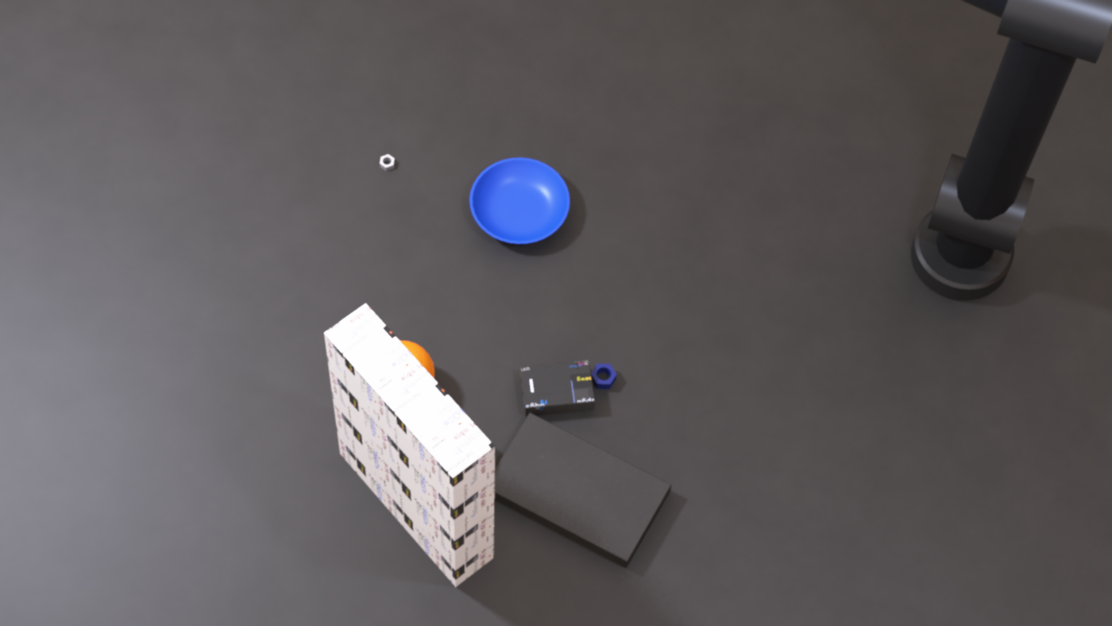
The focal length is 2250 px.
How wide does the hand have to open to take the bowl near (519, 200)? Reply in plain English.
Looks like 0.12 m.

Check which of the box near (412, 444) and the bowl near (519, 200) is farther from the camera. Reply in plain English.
The more distant is the bowl.

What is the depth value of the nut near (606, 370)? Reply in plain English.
Somewhere near 2.56 m.

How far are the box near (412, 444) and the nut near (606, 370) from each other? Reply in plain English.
It comes to 0.39 m.

